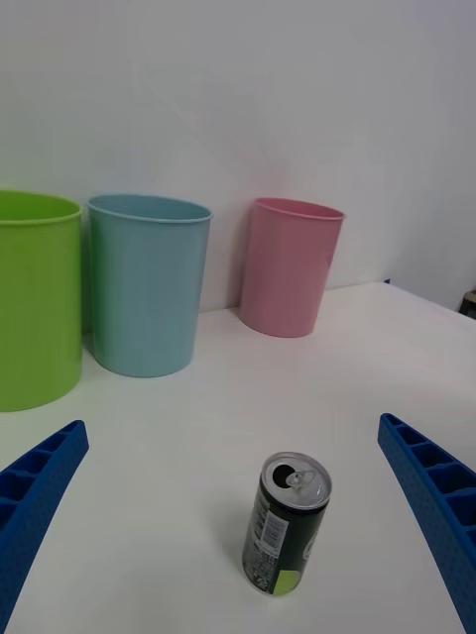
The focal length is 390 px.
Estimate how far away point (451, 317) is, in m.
0.92
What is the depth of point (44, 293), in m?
0.41
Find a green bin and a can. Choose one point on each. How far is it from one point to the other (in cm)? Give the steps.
Green bin: pixel (35, 296), depth: about 40.8 cm
Can: pixel (286, 521), depth: about 26.9 cm
Gap across the image: about 29.6 cm
Depth gap = 40.8 - 26.9 = 13.9 cm
Distance = sqrt(gap across the image^2 + depth gap^2) = sqrt(29.6^2 + 13.9^2) = 32.7 cm
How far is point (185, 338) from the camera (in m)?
0.56
